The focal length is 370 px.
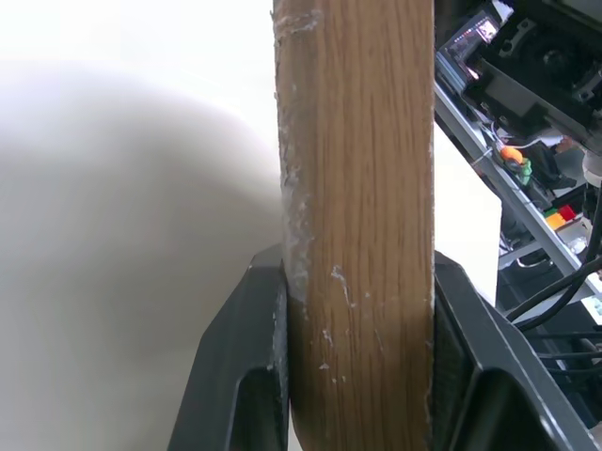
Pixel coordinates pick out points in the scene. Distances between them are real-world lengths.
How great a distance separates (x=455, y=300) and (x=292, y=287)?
28 mm

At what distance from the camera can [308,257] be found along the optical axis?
0.06 meters

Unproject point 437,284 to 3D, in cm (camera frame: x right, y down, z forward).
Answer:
(2.5, 1.1, 6.9)

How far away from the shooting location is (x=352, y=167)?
0.06m

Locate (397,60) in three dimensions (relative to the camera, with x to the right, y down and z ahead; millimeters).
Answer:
(17, -29, 63)

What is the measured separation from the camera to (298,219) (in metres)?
0.07

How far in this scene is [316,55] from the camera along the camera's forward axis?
6.2cm

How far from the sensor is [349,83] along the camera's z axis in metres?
0.06

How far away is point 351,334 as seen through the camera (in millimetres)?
63

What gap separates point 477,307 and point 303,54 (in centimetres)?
5.2

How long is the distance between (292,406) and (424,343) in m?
0.03

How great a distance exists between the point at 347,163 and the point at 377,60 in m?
0.02

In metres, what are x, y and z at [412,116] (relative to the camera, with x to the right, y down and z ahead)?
(0.019, -0.019, 0.064)

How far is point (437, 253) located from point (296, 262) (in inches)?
1.28

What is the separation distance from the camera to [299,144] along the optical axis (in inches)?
2.54

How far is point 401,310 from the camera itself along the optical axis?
63 mm

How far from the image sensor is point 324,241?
0.06 m
